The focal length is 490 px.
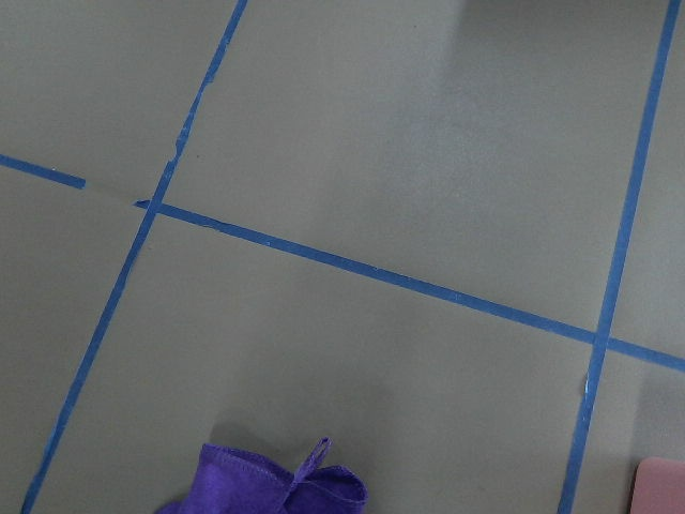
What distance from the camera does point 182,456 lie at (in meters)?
0.40

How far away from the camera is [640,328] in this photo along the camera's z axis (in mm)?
400

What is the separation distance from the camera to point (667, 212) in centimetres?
42.0

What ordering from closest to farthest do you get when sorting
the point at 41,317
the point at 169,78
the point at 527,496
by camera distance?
the point at 527,496, the point at 41,317, the point at 169,78

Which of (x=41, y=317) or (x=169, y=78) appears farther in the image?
(x=169, y=78)

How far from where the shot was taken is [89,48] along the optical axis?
491mm

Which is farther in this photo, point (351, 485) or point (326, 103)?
point (326, 103)

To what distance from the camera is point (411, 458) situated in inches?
15.31

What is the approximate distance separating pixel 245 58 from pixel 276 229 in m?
0.18

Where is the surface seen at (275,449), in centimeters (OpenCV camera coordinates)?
(-5.5, 15.5, 39.7)

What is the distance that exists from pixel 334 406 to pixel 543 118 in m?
0.31

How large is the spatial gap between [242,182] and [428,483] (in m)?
0.30

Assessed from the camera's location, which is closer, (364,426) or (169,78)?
(364,426)

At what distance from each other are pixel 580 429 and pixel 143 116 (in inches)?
18.45

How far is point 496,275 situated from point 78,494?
385 mm

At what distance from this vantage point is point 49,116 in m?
0.48

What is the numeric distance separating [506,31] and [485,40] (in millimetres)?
22

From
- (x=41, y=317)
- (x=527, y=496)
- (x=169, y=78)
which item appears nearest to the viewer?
(x=527, y=496)

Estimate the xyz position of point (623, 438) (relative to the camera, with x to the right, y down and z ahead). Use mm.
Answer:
(216, 142, 382)

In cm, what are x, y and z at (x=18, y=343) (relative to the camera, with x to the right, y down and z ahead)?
(-28.2, 7.6, 42.8)

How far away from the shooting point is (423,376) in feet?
1.32

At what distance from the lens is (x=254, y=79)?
0.47m

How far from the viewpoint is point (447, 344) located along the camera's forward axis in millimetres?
407
